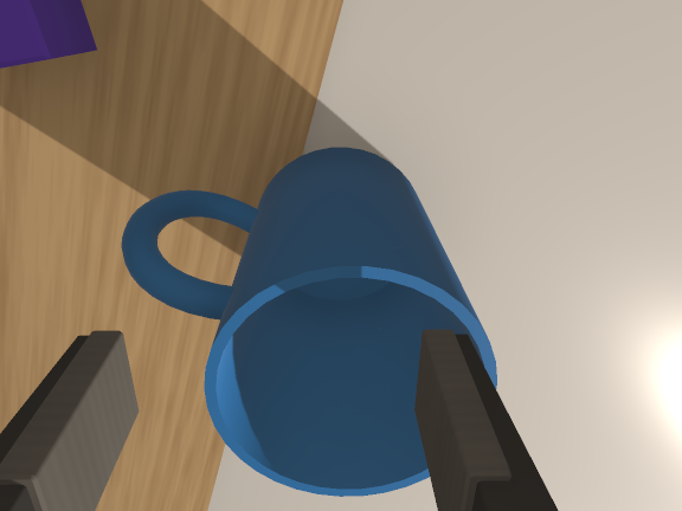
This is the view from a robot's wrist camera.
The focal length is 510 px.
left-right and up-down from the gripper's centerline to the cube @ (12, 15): left 83 mm, up 69 mm
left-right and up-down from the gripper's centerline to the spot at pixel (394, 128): right 41 mm, up 26 mm
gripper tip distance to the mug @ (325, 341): 98 mm
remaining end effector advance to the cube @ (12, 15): 82 mm
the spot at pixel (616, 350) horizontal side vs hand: right
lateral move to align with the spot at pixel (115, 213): left 80 mm
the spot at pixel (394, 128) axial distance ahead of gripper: 123 mm
